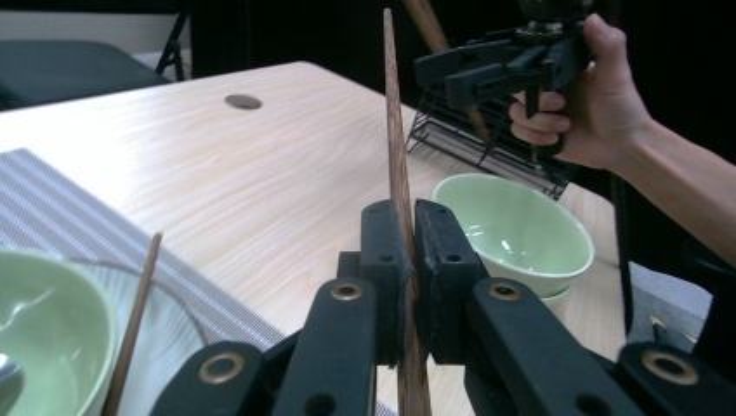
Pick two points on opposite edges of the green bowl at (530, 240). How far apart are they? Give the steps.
Physical size: about 12.2 cm
Edges: (462, 175), (570, 283)
Size in pixels = sqrt((570 - 462)^2 + (283 - 175)^2) = 153 px
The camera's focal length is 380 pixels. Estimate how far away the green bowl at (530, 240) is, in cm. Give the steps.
Distance from the camera = focal length * physical size / size in pixels = 380 * 12.2 / 153 = 30.3 cm
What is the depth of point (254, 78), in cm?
59.4
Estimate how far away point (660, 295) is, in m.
1.595
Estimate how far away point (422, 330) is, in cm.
8.1
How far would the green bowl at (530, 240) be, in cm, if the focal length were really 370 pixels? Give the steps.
Distance from the camera = focal length * physical size / size in pixels = 370 * 12.2 / 153 = 29.5 cm
